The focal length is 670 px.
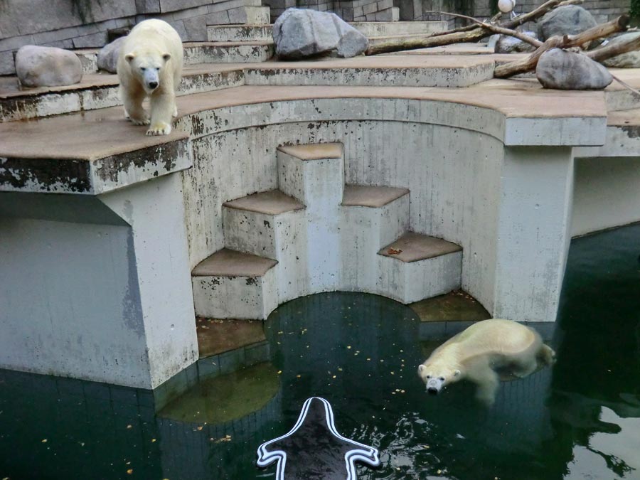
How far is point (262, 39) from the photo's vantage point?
10.6 metres

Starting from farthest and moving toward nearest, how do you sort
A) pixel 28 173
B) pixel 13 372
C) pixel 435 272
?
pixel 435 272
pixel 13 372
pixel 28 173

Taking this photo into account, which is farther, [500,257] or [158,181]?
[500,257]

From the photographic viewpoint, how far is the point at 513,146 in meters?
5.08

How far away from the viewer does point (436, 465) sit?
12.8ft

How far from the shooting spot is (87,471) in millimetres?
3953

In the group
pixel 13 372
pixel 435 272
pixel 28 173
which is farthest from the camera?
pixel 435 272

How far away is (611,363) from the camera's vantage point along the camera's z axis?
5000 mm

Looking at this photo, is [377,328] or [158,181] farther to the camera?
[377,328]

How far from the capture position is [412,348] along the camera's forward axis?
527cm

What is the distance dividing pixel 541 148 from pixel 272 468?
3056 mm

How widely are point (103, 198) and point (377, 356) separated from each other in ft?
7.73

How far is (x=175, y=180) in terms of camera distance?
4707mm

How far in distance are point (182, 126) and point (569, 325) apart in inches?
141

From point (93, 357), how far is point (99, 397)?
29 cm

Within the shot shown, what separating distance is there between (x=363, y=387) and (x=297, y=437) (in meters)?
0.79

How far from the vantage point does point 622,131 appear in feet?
18.2

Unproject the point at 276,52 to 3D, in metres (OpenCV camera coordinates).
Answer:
(-0.57, -2.46, 8.80)

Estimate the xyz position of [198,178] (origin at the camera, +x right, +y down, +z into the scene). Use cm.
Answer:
(-106, -53, 583)

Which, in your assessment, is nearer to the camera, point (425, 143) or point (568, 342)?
point (568, 342)

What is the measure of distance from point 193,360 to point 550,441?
259 centimetres

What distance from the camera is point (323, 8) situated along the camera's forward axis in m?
13.8

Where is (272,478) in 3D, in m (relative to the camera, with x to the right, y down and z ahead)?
(-0.27, 1.35, 3.79)
